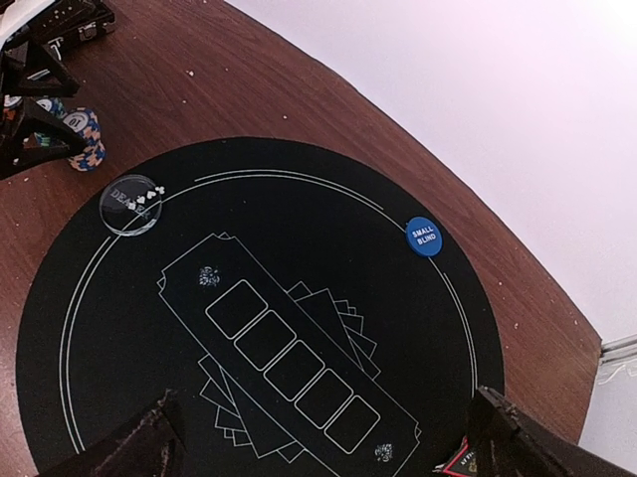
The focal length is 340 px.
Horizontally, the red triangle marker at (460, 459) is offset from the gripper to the right.
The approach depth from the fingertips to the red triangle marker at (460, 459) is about 9 centimetres.
